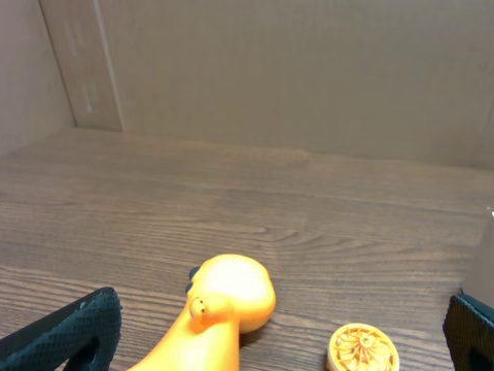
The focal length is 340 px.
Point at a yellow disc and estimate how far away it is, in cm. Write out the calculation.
Position in the image: (360, 346)
Endpoints: (328, 347), (394, 347)
Apparent size = 394 - 328 = 66 px
Physical size ≈ 5.0 cm
Distance = focal length · physical size / apparent size = 340 · 5.0 / 66 = 25.8 cm
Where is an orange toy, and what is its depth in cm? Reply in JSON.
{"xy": [230, 303], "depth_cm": 23.1}
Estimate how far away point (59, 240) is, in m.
0.37
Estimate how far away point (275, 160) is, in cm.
58.4
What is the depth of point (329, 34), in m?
0.52
